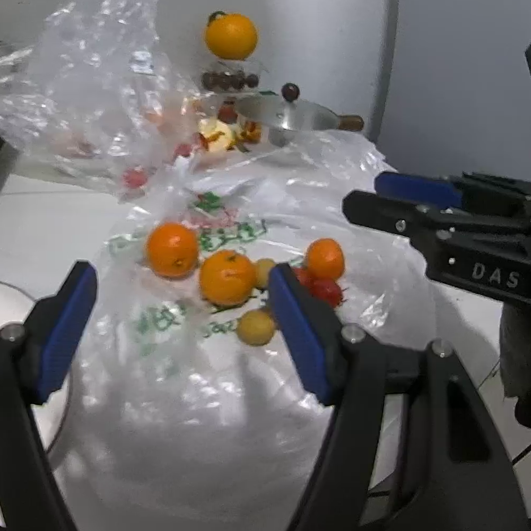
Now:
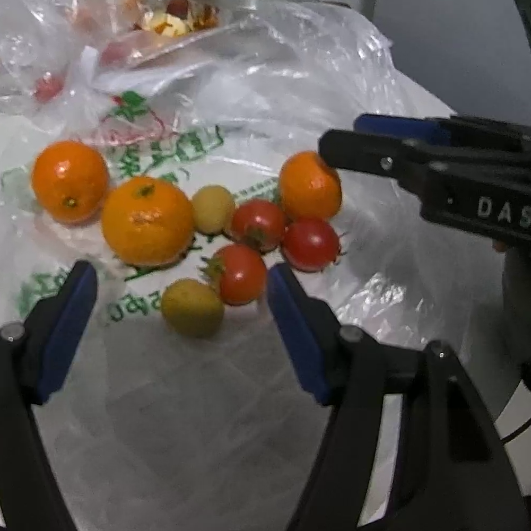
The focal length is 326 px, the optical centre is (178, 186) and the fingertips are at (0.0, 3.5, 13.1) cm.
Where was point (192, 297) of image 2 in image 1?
[257, 319]
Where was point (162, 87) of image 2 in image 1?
[231, 190]
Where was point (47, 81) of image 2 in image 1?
[137, 172]
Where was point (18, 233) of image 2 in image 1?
[130, 280]
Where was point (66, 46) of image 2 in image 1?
[153, 147]
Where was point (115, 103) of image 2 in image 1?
[197, 199]
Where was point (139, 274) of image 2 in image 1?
[218, 310]
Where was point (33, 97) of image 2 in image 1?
[122, 182]
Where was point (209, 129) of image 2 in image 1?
[257, 221]
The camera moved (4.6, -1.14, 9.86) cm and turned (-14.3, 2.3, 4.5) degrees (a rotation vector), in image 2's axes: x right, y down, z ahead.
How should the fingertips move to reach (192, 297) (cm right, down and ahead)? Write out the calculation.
Match in image 1: (257, 319)
Lens distortion: too large to triangulate
Estimated depth ≈ 12.6 cm
Right of the camera ≈ 0.5 cm
Down from the camera ≈ 4.5 cm
Offset = (right, down, depth) - fingertips = (0.5, 4.5, 12.6) - (0.0, 3.5, 13.1) = (0.5, 1.0, -0.5) cm
Would closing now pinch that exact spot? yes
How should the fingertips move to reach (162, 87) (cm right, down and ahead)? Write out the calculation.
Match in image 1: (231, 190)
Lens distortion: small
Without the rotation = (231, 190) rotated by (14.3, -2.3, -4.5) degrees = (216, 104)
Shift in x = 216 - 162 = 54 px
Pixels from centre = 216 - 178 = 38 px
Depth = (focal length · move right - pixels from centre · move ahead) / shift = (326 · 4.6 - 38 · 9.86) / 54 = (1499.6 - 374.68) / 54 = 1124.92 / 54 = 20.8 cm
Right of the camera ≈ -1.1 cm
Down from the camera ≈ -6.5 cm
Offset = (right, down, depth) - fingertips = (-1.1, -6.5, 20.8) - (0.0, 3.5, 13.1) = (-1.1, -10.0, 7.7) cm
Would closing now pinch that exact spot? no
